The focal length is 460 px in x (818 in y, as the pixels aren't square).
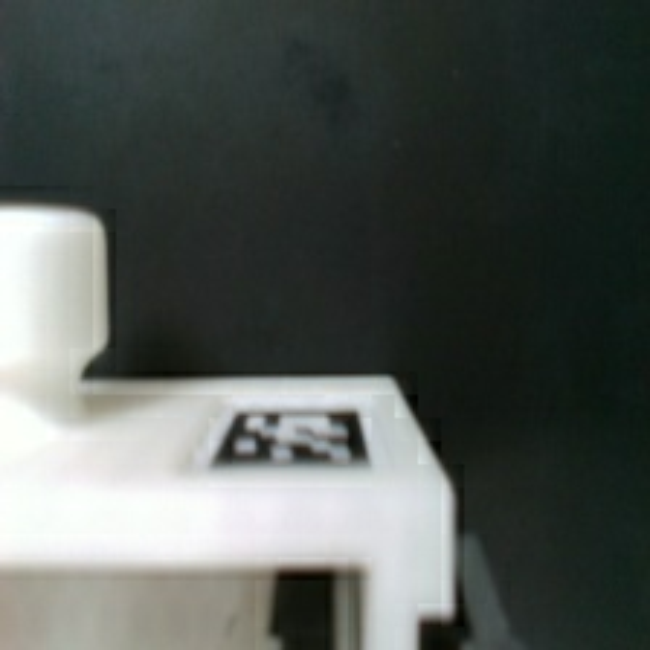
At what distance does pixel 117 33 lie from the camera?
89 millimetres

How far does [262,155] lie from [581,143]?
6.3cm

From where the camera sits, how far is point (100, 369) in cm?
9.3

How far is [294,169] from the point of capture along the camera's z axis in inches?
3.56

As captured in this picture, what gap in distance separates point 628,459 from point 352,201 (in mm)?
64

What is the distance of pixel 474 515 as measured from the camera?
3.75 inches

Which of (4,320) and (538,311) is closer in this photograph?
(4,320)

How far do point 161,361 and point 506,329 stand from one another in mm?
70

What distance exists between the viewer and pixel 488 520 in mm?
95

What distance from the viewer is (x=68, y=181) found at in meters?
0.091

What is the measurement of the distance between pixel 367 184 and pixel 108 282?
0.053 m

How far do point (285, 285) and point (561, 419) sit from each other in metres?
0.058

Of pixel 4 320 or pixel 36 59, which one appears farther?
pixel 36 59

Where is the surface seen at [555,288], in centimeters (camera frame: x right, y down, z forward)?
(4.5, -0.4, 9.2)

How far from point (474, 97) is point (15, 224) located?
79 millimetres

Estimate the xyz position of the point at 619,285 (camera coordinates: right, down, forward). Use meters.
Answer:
(0.058, -0.004, 0.092)

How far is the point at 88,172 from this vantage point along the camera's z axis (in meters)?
0.091

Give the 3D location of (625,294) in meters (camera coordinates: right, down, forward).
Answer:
(0.059, -0.003, 0.092)

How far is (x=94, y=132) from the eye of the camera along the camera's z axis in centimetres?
9.0

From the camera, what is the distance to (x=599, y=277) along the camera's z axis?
0.092 m

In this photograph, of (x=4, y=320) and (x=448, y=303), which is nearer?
(x=4, y=320)
